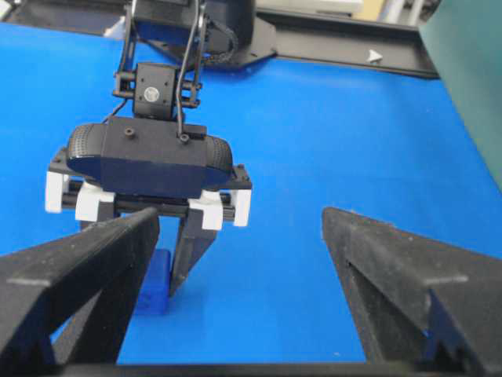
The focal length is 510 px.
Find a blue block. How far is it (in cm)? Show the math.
Location: (154, 294)
Edge pixels: (149, 314), (166, 250)
Apparent size = sqrt((166 - 149)^2 + (314 - 250)^2) = 66 px
True size: about 5.1 cm
Depth = focal length * true size / apparent size = 510 * 5.1 / 66 = 39.4 cm
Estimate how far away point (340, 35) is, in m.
0.83
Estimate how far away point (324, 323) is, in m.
0.43
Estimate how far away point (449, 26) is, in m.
0.79
